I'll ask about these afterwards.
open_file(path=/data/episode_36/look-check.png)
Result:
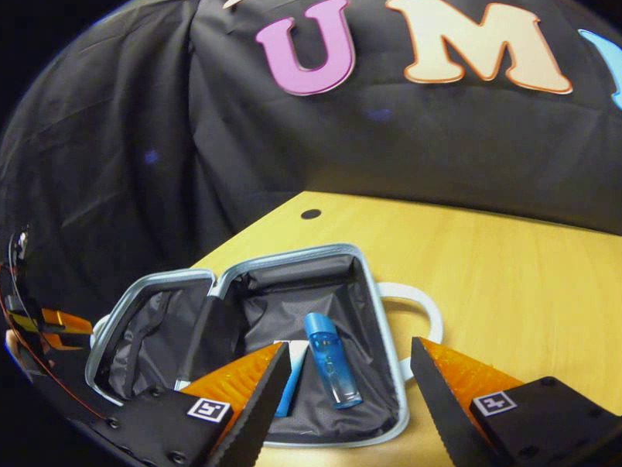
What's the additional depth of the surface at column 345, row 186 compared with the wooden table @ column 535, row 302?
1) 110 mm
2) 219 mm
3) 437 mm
3
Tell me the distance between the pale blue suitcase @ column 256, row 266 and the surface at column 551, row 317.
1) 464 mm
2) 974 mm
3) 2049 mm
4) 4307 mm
1
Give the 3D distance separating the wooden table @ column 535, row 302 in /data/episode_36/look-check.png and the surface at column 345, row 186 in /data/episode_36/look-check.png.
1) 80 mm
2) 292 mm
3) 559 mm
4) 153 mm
3
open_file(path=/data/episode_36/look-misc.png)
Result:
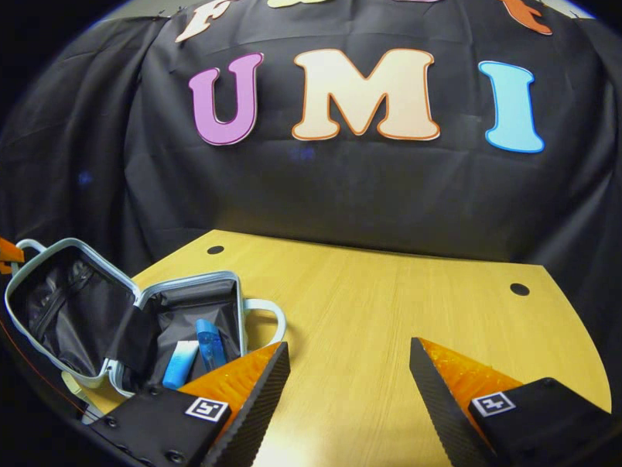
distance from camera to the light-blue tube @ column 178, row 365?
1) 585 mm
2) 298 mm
2
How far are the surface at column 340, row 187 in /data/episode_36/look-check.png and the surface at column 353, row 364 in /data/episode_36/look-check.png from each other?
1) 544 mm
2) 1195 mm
1
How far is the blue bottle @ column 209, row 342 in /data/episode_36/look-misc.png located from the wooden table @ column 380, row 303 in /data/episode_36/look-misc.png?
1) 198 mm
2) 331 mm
2
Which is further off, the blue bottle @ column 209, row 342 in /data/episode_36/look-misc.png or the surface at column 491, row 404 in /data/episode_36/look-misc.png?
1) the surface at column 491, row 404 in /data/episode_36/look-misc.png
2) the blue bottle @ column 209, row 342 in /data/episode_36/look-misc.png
2
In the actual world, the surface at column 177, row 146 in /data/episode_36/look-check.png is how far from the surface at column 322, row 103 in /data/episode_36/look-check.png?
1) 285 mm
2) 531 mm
2
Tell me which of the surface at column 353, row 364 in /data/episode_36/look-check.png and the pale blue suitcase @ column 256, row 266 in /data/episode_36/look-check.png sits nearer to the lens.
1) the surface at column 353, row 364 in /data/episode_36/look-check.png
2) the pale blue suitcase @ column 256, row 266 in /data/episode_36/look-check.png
1
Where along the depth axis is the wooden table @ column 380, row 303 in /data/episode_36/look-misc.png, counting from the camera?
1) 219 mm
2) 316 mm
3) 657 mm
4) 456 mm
4
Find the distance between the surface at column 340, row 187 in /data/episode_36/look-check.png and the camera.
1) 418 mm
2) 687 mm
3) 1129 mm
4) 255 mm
2
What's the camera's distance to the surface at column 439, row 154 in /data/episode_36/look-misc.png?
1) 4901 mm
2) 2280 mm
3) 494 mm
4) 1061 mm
3
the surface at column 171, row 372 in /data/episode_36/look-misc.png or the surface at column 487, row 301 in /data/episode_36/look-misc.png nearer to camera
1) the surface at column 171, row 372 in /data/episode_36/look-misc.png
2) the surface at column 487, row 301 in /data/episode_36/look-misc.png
1
